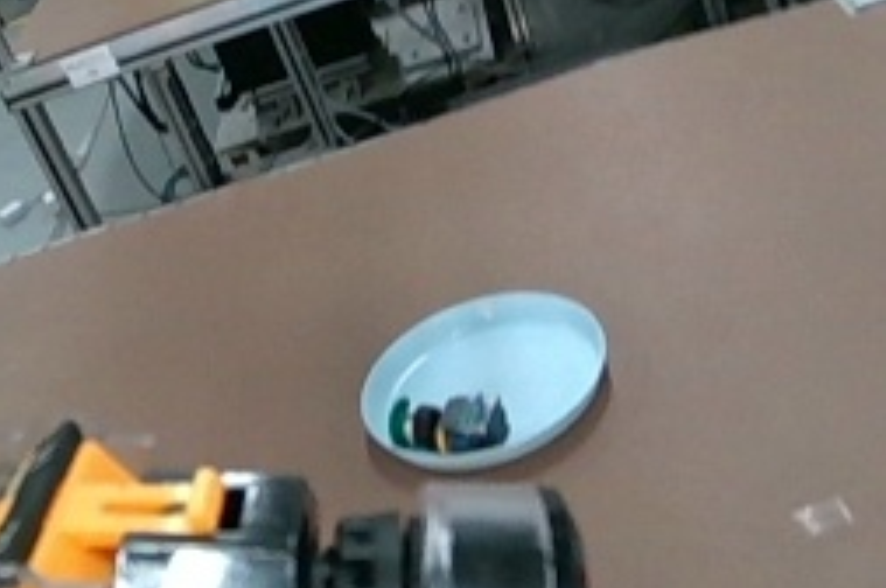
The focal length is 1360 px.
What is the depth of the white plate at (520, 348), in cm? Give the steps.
Physical size ≈ 18.3 cm
Edge pixels: (375, 436), (601, 324)
Apparent size = √((601 - 375)² + (436 - 324)²) = 252 px
Distance = focal length · physical size / apparent size = 1360 · 18.3 / 252 = 98.8 cm
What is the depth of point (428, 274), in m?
1.171
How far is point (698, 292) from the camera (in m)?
1.021
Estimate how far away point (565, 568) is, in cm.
11.9
